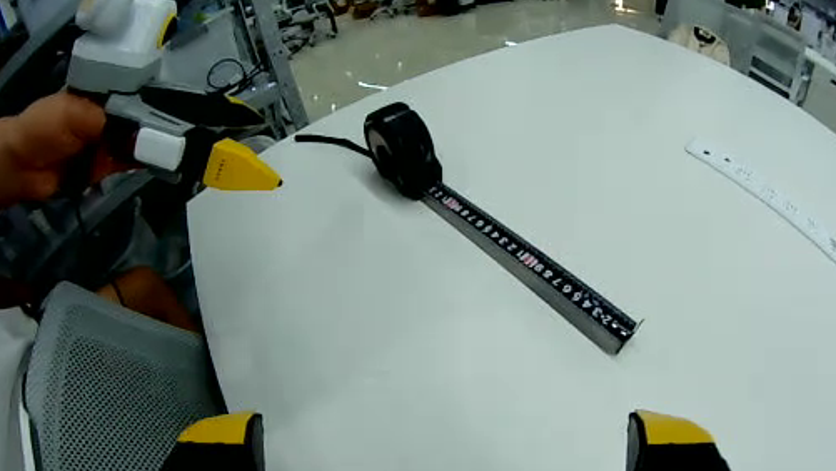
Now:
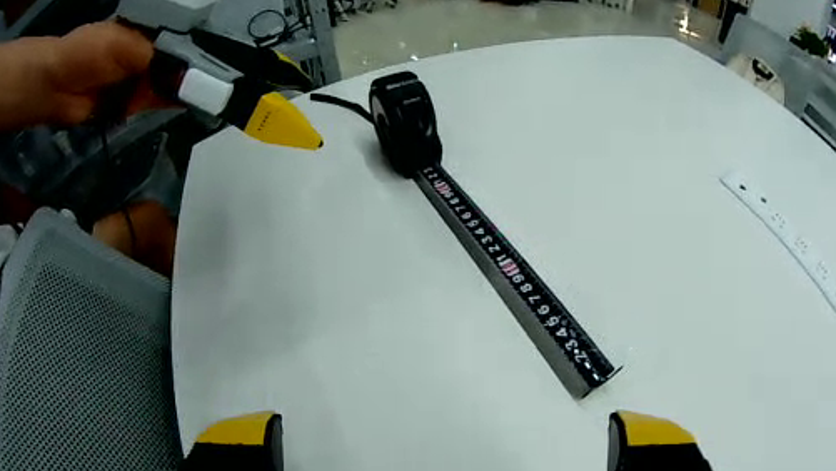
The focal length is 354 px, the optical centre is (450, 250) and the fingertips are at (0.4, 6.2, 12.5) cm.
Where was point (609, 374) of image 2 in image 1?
[634, 328]
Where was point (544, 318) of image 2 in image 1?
[570, 295]
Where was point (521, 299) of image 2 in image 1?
[547, 285]
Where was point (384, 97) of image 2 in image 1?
[383, 130]
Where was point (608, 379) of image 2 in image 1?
[634, 333]
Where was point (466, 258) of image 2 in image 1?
[489, 260]
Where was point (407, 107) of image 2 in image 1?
[407, 135]
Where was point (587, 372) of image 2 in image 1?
[616, 330]
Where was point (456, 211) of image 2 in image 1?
[469, 221]
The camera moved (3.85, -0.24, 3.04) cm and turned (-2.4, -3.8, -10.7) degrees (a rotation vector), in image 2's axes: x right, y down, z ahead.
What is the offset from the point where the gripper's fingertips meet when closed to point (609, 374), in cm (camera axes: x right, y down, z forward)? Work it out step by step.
Same point in image 1: (634, 328)
Lens distortion: too large to triangulate
Depth by eye: about 18.8 cm
Right of the camera: about 9.6 cm
Down from the camera: about 7.5 cm
From the fingertips = (right, down, depth) - fingertips = (9.6, 7.5, 18.8) - (0.4, 6.2, 12.5) = (9.2, 1.3, 6.3) cm
Would closing now pinch that exact spot? no
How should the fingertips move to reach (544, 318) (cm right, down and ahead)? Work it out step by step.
Same point in image 1: (570, 295)
Lens distortion: small
Corrected for the turn = (570, 295) rotated by (2.4, 3.8, 10.7) degrees = (587, 305)
Shift in x = 587 - 544 = 43 px
Pixels from centre = 587 - 450 = 137 px
Depth = (focal length * move right - pixels from centre * move ahead) / shift = (354 * 3.85 - 137 * 3.04) / 43 = (1362.9 - 416.48) / 43 = 946.42 / 43 = 22.0 cm
Right of the camera: about 6.1 cm
Down from the camera: about 4.4 cm
From the fingertips = (right, down, depth) - fingertips = (6.1, 4.4, 22.0) - (0.4, 6.2, 12.5) = (5.7, -1.8, 9.5) cm
Would closing now pinch that exact spot? no
